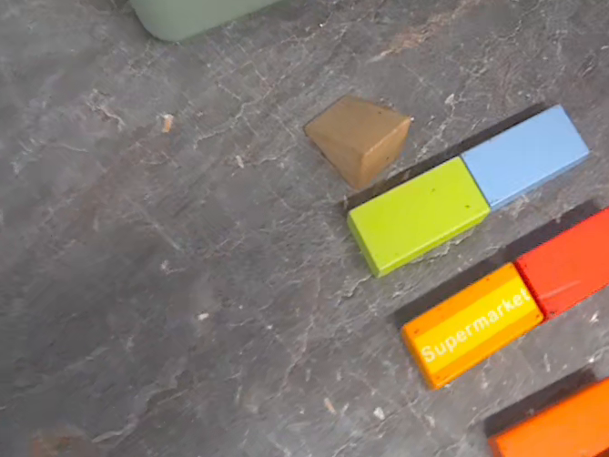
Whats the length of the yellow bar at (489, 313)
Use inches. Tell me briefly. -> Maybe 2.3in.
